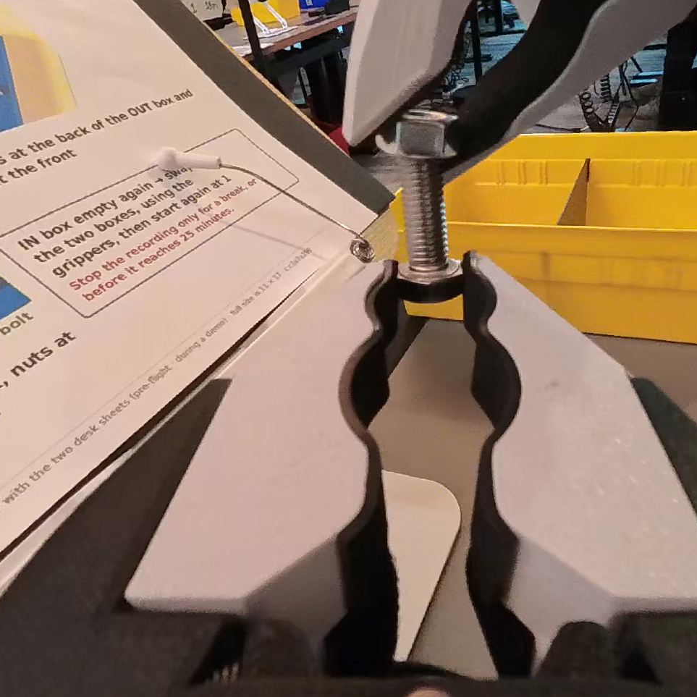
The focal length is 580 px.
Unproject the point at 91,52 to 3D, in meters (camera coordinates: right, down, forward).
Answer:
(-0.109, -0.131, 0.270)

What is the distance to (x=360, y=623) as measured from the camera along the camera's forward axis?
301mm

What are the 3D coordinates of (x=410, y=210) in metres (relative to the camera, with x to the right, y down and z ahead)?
(0.015, -0.031, 0.130)

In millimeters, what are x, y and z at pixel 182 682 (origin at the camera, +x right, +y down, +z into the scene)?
(-15, 32, 60)

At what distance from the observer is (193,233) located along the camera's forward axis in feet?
0.81

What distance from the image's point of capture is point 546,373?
9.1 cm

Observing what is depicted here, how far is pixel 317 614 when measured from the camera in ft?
0.24

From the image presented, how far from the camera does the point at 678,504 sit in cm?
6.9

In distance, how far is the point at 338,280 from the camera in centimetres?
24.7

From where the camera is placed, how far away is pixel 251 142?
291mm

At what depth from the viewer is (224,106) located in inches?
11.63

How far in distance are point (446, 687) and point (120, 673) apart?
0.104 feet

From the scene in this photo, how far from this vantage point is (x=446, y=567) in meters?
0.33
